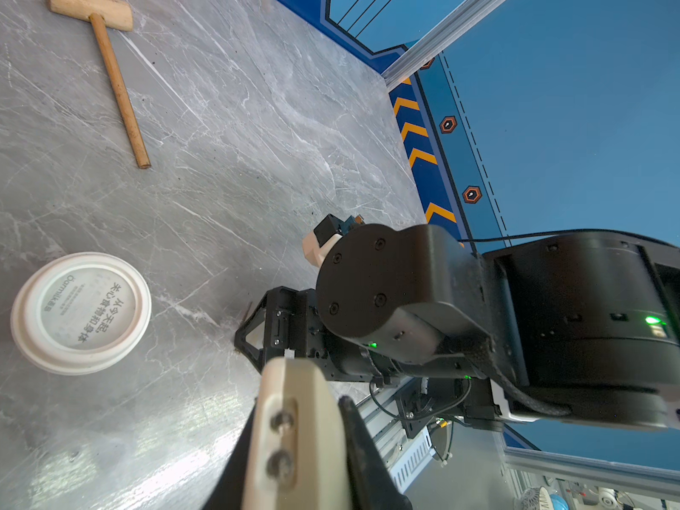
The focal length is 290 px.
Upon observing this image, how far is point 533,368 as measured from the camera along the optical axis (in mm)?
159

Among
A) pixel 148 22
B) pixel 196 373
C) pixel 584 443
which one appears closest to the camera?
pixel 196 373

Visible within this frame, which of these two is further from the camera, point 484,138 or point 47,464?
point 484,138

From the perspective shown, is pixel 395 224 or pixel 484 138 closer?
pixel 395 224

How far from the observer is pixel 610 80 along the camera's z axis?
64.8 centimetres

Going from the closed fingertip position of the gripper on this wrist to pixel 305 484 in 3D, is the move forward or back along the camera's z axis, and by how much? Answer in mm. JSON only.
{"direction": "back", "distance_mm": 40}

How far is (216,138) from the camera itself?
0.355 metres

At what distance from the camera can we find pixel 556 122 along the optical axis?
2.299 ft

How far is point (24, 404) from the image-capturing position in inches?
6.90

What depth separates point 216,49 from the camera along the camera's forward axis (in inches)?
15.52

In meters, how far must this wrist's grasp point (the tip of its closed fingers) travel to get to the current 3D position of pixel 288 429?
0.037

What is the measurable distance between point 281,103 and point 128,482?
1.617 ft

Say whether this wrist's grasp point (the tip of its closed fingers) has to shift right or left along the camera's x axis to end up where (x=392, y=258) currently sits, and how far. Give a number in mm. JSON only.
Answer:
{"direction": "right", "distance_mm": 37}

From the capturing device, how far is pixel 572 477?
0.705m

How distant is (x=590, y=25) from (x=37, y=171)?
0.970 meters

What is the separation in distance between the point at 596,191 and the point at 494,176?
192 mm

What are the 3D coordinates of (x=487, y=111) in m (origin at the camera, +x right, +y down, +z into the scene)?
(0.369, -0.342, 0.779)

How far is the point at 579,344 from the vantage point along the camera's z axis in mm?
148

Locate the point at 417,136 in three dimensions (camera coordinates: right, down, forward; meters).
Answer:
(0.227, -0.334, 0.889)

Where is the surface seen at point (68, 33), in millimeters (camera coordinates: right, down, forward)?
(-273, -209, 250)

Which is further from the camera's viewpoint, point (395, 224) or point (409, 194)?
point (409, 194)

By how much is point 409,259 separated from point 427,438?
523mm

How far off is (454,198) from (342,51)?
0.466 meters

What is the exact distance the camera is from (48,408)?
185 mm

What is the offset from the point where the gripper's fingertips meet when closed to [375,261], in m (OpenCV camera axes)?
(0.030, -0.047, 0.050)

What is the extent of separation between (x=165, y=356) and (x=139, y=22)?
365mm

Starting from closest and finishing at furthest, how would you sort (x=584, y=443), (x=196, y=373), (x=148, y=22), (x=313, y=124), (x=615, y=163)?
(x=196, y=373), (x=148, y=22), (x=313, y=124), (x=615, y=163), (x=584, y=443)
